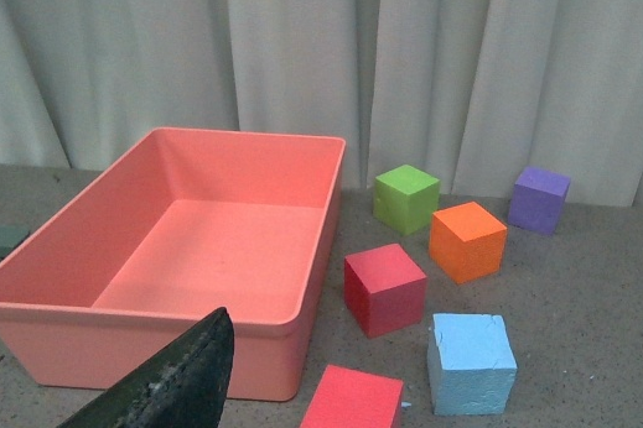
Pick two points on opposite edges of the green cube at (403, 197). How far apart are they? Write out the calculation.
Actual size ≈ 8.2 cm
Opposite edges: (390, 225), (418, 170)
Size in the image = √((418 - 390)² + (225 - 170)²) = 62 px
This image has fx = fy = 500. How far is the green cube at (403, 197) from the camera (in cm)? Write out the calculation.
Distance = focal length × actual size / size in the image = 500 × 8.2 / 62 = 66.1 cm
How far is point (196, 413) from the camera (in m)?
0.083
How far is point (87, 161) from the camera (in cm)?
75.2
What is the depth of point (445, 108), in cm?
67.6
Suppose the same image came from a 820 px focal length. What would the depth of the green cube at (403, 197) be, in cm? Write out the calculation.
Distance = focal length × actual size / size in the image = 820 × 8.2 / 62 = 108.5 cm
